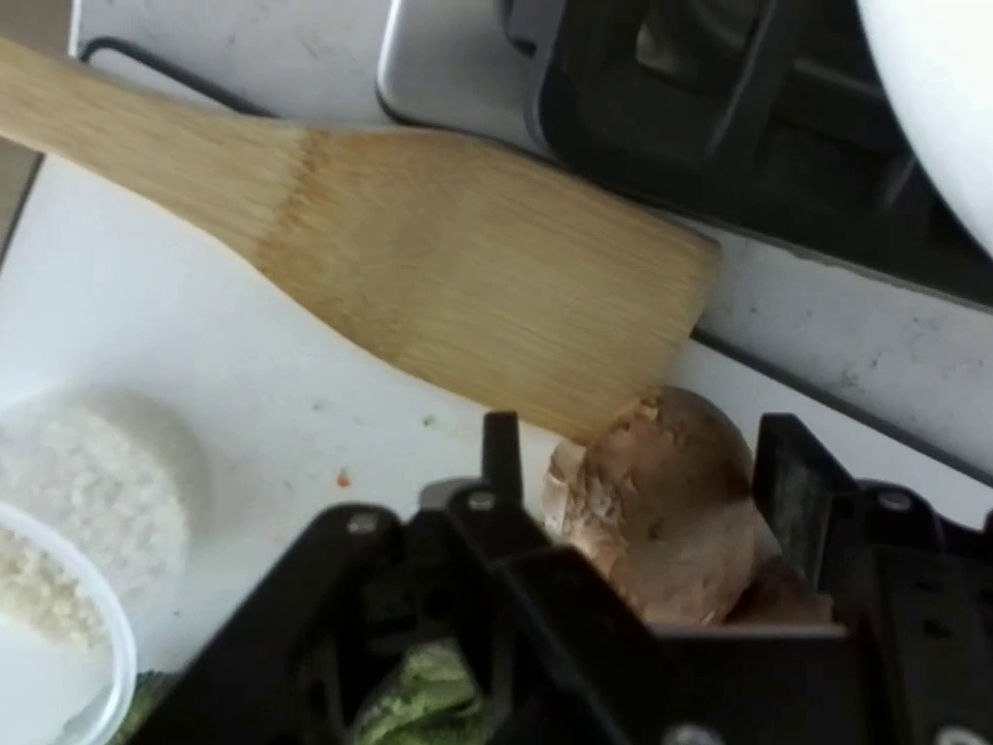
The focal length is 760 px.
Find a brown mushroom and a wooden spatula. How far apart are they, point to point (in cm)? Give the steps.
Brown mushroom: at (664, 526), depth ≈ 15.7 cm
Wooden spatula: at (480, 267), depth ≈ 17.4 cm
Offset across the image ≈ 6.8 cm
Depth offset = 17.4 - 15.7 = 1.7 cm
Distance = √(offset across the image² + depth offset²) = √(6.8² + 1.7²) = 7.0 cm
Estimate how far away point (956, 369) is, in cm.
20.7
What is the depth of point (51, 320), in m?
0.18
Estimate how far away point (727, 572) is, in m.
0.17
